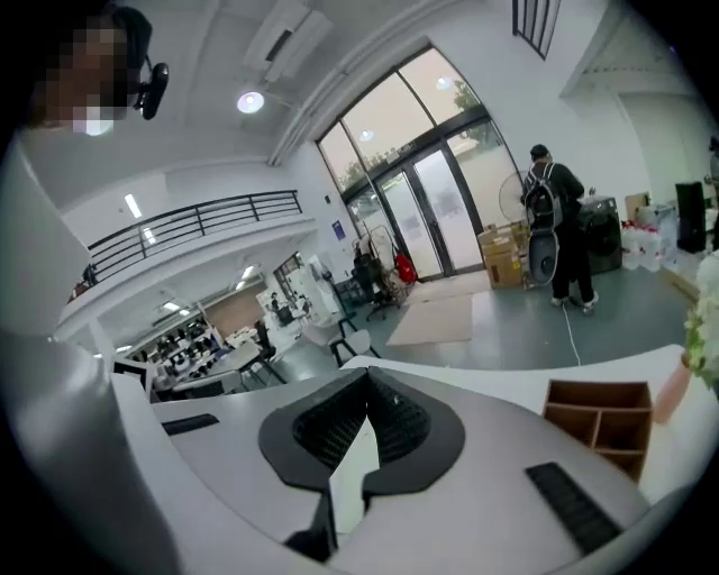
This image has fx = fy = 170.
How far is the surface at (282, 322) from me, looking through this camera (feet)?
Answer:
Around 17.4 feet
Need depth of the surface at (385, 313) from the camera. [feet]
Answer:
Around 9.9 feet
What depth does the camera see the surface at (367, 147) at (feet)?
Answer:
Around 10.2 feet
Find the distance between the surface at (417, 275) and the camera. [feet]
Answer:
Around 12.0 feet
